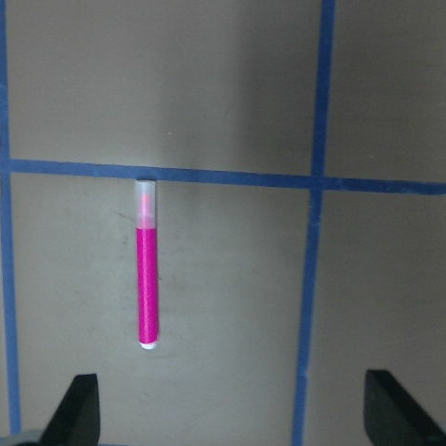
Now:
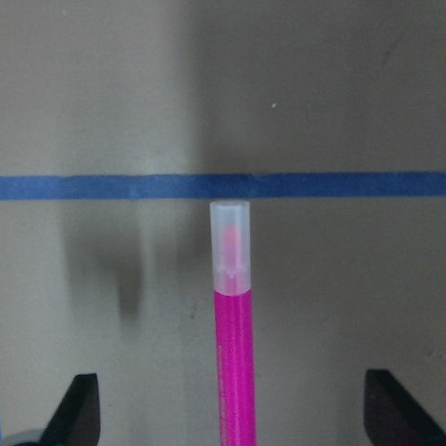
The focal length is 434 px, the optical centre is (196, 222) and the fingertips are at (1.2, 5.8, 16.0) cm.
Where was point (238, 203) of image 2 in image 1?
[149, 181]
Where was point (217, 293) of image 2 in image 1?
[137, 229]
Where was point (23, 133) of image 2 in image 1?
[40, 136]
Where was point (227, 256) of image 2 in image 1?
[142, 209]
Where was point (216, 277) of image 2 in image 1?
[136, 220]
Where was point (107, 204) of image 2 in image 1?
[81, 178]
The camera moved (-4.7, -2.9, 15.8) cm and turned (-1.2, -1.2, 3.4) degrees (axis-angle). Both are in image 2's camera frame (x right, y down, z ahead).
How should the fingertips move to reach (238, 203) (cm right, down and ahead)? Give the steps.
Match in image 1: (149, 181)
Lens distortion: small
Corrected for the turn = (149, 181) rotated by (1.2, 1.2, -3.4) degrees = (155, 175)
Shift in x = 155 - 238 = -83 px
Pixels from centre = 155 - 196 = -41 px
Depth = (focal length * move right - pixels from centre * move ahead) / shift = (434 * (-4.7) - (-41) * 15.8) / (-83) = (-2039.8 - (-647.8)) / (-83) = -1392 / (-83) = 16.8 cm
Right of the camera = (x - centre x) * depth / focal length = (238 - 196) * 16.8 / 434 = 1.6 cm
Down from the camera = (y - centre y) * depth / focal length = (203 - 222) * 16.8 / 434 = -0.7 cm
Offset = (right, down, depth) - fingertips = (1.6, -0.7, 16.8) - (1.2, 5.8, 16.0) = (0.4, -6.5, 0.8) cm
Between the fingers? no
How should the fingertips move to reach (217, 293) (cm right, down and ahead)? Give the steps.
Match in image 1: (137, 229)
Lens distortion: small
Corrected for the turn = (137, 229) rotated by (1.2, 1.2, -3.4) degrees = (146, 223)
Shift in x = 146 - 217 = -71 px
Pixels from centre = 146 - 196 = -50 px
Depth = (focal length * move right - pixels from centre * move ahead) / shift = (434 * (-4.7) - (-50) * 15.8) / (-71) = (-2039.8 - (-790)) / (-71) = -1249.8 / (-71) = 17.6 cm
Right of the camera = (x - centre x) * depth / focal length = (217 - 196) * 17.6 / 434 = 0.9 cm
Down from the camera = (y - centre y) * depth / focal length = (293 - 222) * 17.6 / 434 = 2.9 cm
Offset = (right, down, depth) - fingertips = (0.9, 2.9, 17.6) - (1.2, 5.8, 16.0) = (-0.3, -2.9, 1.6) cm
Between the fingers? no
